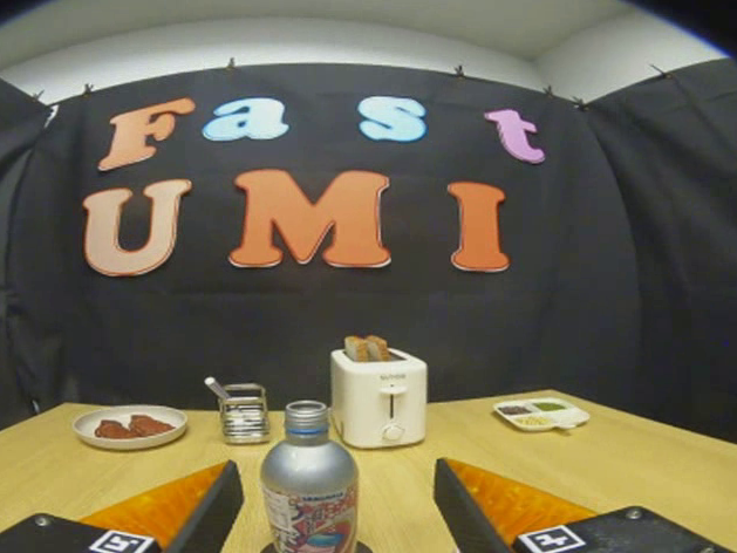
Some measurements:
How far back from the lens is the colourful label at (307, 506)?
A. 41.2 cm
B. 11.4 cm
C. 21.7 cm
C.
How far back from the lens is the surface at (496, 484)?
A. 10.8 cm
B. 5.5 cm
A.
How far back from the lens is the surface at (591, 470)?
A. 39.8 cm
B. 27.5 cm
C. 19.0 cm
A.
